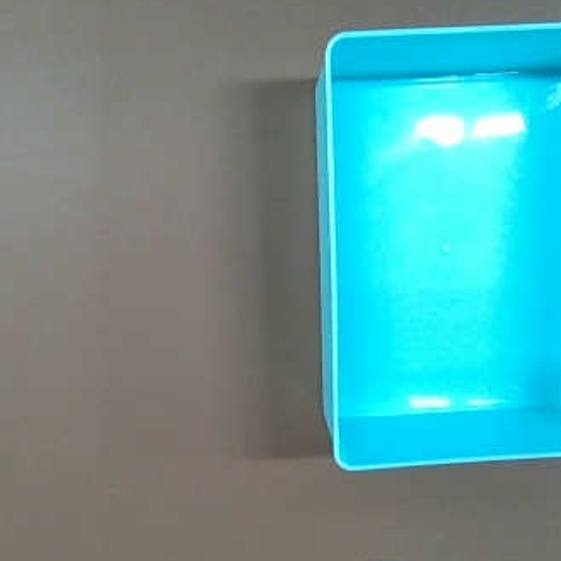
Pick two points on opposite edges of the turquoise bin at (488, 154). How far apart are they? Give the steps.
Real span ≈ 32.7 cm
Edge pixels: (489, 27), (499, 458)
Span in the image = √((499 − 489)² + (458 − 27)²) = 431 px
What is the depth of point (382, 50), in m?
0.493
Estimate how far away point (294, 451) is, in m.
0.619
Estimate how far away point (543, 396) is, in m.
0.619
